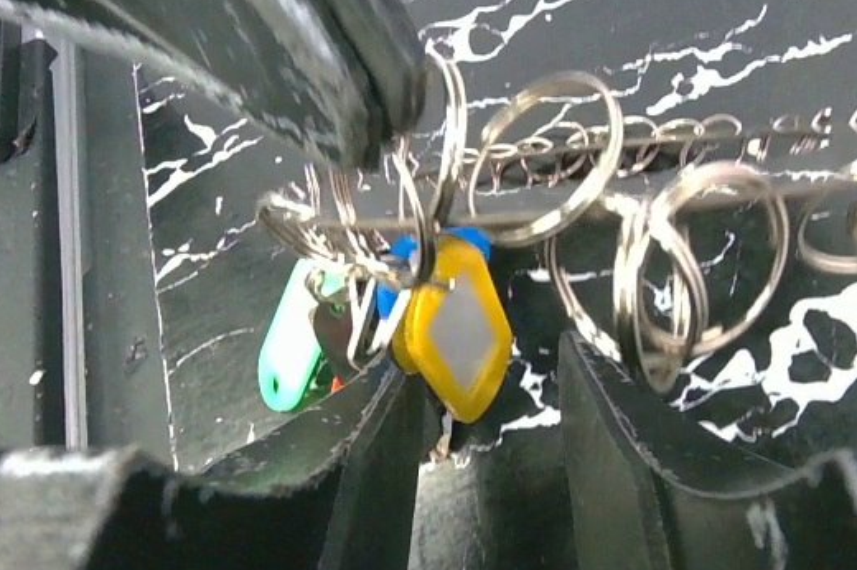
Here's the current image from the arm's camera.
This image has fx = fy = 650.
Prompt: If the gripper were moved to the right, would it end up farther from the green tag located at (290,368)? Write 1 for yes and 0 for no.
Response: 1

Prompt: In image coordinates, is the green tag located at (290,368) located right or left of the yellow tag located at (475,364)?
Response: left

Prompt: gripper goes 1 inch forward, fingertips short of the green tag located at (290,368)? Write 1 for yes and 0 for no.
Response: 0

